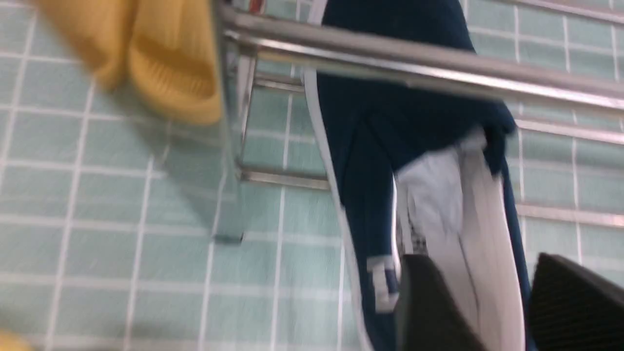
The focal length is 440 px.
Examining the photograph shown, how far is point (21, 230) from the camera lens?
0.291 meters

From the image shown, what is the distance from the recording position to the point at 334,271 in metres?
0.315

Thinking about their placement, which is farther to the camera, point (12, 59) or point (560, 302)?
point (12, 59)

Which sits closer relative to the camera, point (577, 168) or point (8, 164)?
point (8, 164)

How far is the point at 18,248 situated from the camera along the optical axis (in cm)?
28.8

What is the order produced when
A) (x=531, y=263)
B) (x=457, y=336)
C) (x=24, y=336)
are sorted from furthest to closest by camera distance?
(x=531, y=263) → (x=24, y=336) → (x=457, y=336)

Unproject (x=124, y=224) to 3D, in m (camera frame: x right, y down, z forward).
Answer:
(-0.129, 0.030, 0.301)

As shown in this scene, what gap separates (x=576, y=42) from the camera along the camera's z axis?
1.297ft

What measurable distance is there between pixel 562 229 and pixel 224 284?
0.862 ft

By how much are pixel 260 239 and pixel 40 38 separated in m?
0.214

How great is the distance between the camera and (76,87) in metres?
0.314

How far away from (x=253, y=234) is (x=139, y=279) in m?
0.080

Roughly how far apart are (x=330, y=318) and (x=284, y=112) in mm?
154

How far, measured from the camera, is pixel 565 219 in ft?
1.143

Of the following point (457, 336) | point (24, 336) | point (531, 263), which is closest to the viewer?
point (457, 336)

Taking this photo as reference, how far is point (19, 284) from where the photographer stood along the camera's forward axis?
0.933ft

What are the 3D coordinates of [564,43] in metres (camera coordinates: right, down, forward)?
(0.223, -0.123, 0.393)

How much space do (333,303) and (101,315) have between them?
6.06 inches

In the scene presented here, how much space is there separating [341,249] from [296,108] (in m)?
0.111

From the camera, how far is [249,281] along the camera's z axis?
0.305m

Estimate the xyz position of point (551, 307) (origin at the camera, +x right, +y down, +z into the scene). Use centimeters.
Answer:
(5.7, 3.0, 10.6)

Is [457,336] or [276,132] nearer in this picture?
[457,336]

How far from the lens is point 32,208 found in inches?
11.58
